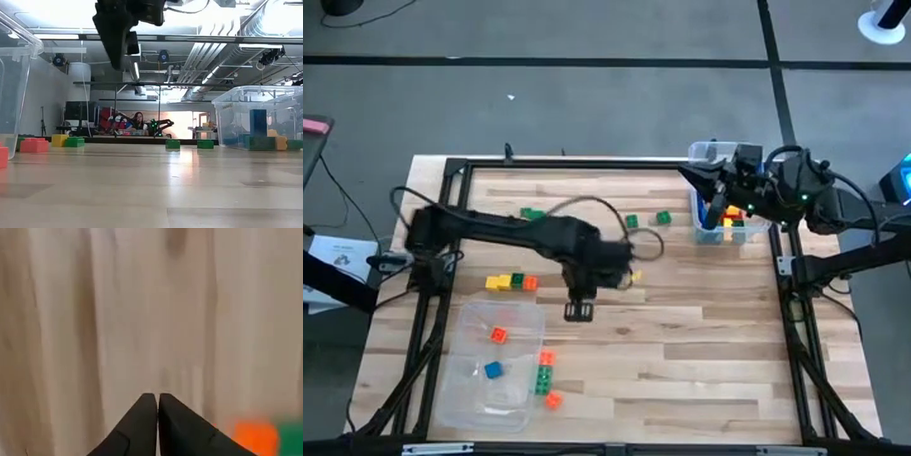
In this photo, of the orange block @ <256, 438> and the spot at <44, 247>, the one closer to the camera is the spot at <44, 247>.
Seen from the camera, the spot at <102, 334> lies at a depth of 9.1 inches.
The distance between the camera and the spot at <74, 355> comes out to 9.0 inches.
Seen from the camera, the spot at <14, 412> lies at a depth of 8.9 inches.
